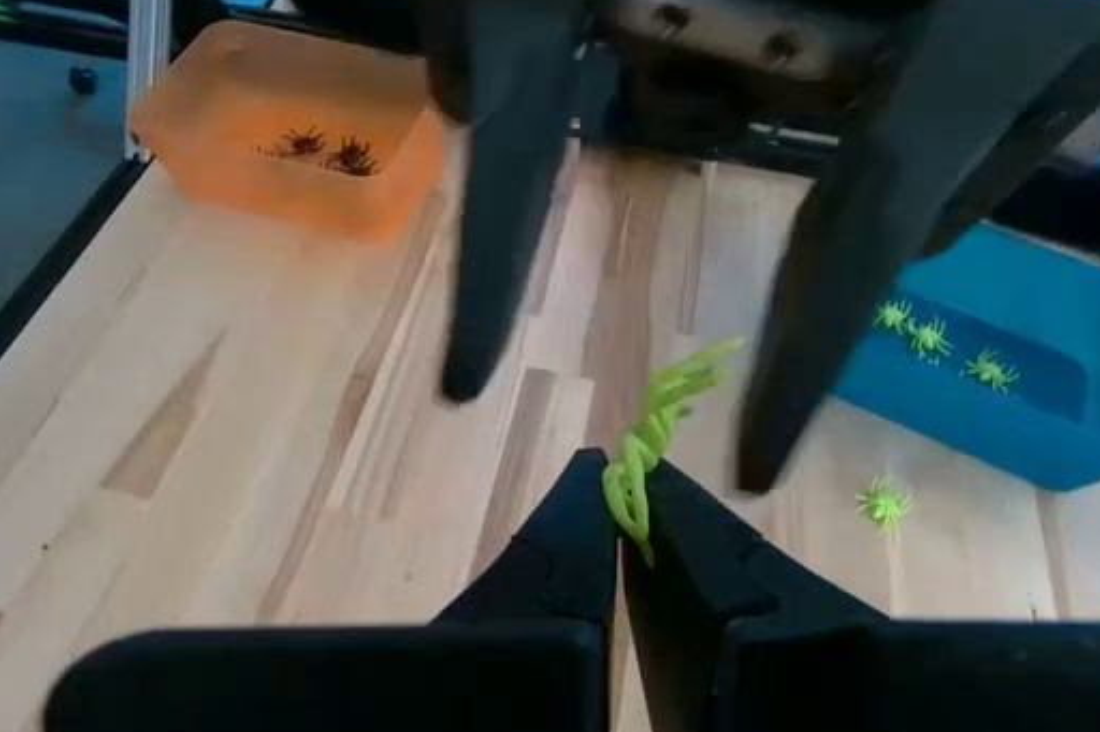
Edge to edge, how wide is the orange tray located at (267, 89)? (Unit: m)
0.199 m

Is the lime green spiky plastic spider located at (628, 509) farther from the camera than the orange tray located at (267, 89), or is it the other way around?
the orange tray

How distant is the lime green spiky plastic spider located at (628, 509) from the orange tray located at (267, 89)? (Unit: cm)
55.5 cm

